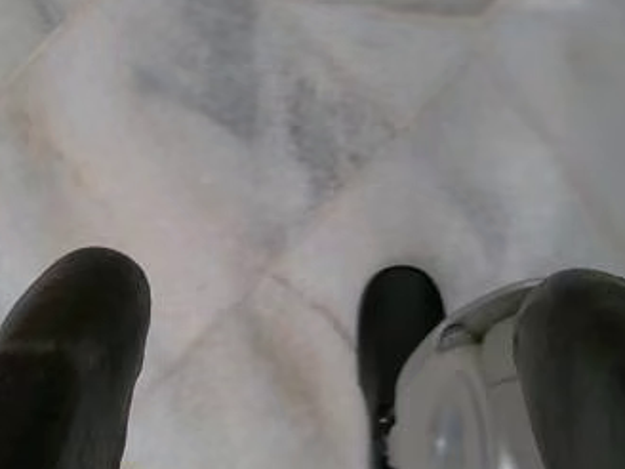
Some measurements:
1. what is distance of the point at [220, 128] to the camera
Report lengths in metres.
about 0.639 metres
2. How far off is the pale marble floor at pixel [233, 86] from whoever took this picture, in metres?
about 0.641 metres
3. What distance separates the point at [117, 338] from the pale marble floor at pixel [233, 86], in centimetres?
about 57.1 centimetres
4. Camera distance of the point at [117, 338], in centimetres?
about 8.8 centimetres
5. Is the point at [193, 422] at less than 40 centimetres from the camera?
nope
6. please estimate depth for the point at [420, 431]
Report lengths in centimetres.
about 28.8 centimetres
